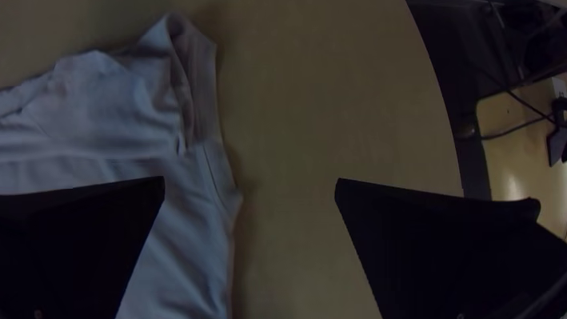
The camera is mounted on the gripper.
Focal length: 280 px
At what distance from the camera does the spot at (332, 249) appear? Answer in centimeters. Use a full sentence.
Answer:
Seen from the camera, the spot at (332, 249) lies at a depth of 27.5 cm.
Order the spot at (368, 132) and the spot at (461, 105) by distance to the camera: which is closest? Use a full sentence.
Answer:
Of the spot at (461, 105) and the spot at (368, 132), the one nearer the lens is the spot at (368, 132).
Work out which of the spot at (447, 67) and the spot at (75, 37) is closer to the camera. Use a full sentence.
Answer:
Of the spot at (447, 67) and the spot at (75, 37), the camera is closer to the spot at (75, 37).
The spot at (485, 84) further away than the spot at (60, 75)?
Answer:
yep
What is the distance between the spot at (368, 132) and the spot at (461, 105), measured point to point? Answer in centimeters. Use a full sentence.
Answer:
Measured in 3D, the distance from the spot at (368, 132) to the spot at (461, 105) is 144.5 cm.
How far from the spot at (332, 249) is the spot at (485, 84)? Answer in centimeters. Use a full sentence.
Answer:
distance from the spot at (485, 84) to the spot at (332, 249) is roughly 178.4 cm
